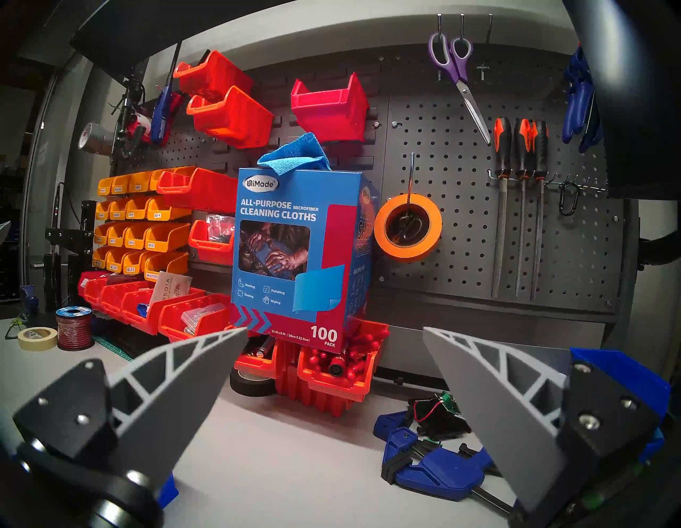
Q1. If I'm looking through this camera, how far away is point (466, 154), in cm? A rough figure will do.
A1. About 45 centimetres.

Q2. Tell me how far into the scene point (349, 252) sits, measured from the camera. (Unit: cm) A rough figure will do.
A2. About 32 centimetres.

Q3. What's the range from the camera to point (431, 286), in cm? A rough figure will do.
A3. About 47 centimetres.

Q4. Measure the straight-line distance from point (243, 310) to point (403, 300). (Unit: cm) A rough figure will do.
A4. About 30 centimetres.

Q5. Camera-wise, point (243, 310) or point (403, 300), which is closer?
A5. Point (243, 310).

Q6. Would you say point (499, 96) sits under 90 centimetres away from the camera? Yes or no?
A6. Yes.

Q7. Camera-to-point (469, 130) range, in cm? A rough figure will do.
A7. About 44 centimetres.

